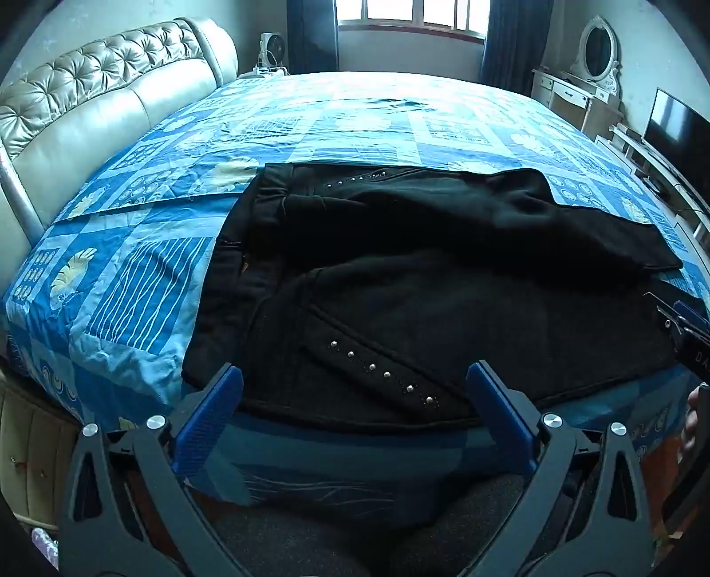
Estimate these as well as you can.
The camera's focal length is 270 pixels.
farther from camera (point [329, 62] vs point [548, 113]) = Point [329, 62].
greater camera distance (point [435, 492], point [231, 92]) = Point [231, 92].
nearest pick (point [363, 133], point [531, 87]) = Point [363, 133].
